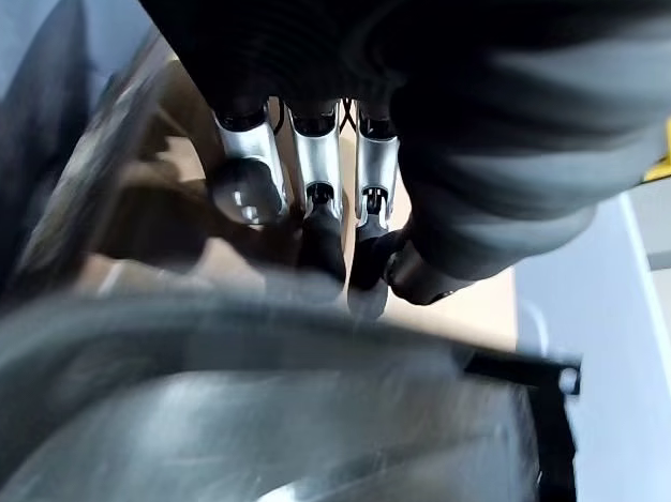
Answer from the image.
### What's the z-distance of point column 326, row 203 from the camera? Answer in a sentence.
I'd say 5 in.

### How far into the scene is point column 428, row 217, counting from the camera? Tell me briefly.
Approximately 3 in.

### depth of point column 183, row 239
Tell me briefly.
5 in or so.

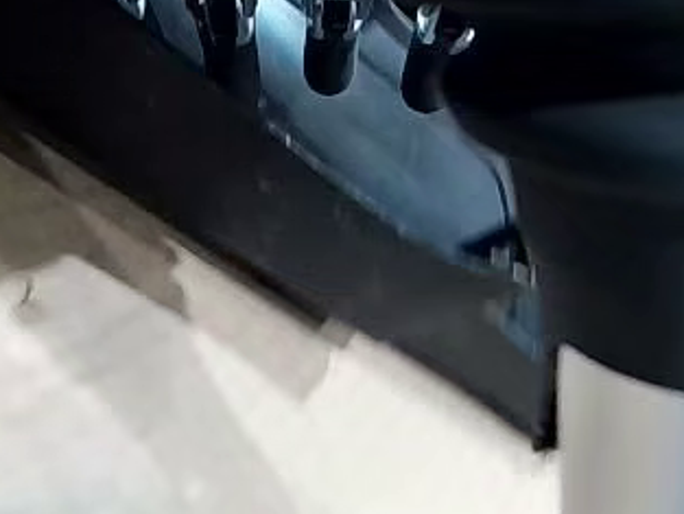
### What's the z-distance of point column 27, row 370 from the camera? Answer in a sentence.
I'd say 4 in.

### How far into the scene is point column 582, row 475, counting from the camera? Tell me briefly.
Approximately 3 in.

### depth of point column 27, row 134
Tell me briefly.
6 in or so.

